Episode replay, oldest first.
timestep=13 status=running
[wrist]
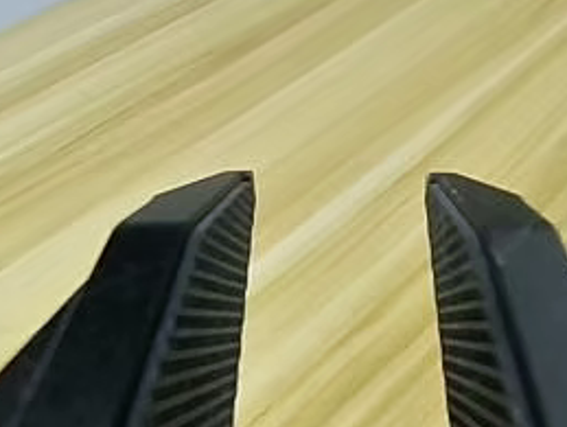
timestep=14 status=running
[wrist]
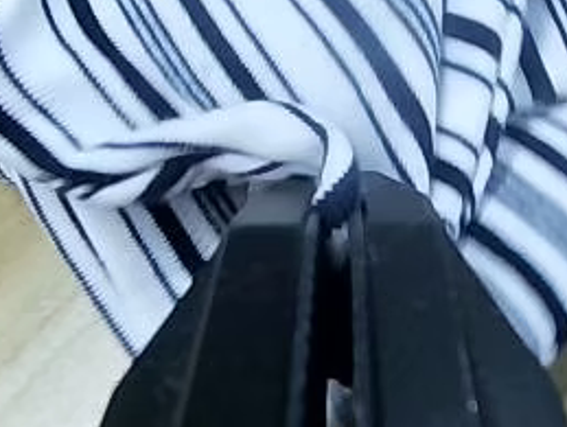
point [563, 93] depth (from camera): 11.2 centimeters
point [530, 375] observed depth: 5.9 centimeters
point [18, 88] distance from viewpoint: 11.8 centimeters
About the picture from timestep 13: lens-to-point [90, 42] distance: 64.6 centimeters
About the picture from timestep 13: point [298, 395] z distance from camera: 28.6 centimeters
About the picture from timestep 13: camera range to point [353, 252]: 33.8 centimeters
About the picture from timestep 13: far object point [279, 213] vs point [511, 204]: Point [279, 213]
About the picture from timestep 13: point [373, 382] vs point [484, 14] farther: Point [484, 14]
